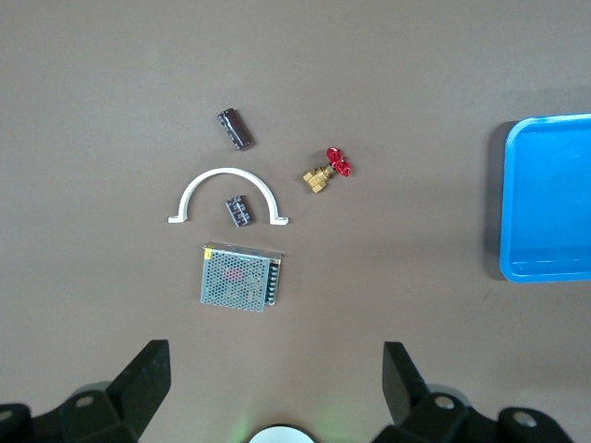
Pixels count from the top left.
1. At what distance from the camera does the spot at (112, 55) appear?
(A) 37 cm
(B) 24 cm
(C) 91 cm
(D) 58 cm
(D)
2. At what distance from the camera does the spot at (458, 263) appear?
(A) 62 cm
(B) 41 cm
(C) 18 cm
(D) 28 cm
(A)
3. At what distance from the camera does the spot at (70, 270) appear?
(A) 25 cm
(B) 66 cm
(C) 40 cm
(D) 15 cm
(B)
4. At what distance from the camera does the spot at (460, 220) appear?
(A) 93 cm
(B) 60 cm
(B)
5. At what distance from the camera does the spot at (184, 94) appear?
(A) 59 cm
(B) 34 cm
(A)
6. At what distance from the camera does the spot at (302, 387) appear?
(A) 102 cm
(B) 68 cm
(B)
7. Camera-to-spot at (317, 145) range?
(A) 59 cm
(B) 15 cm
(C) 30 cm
(A)
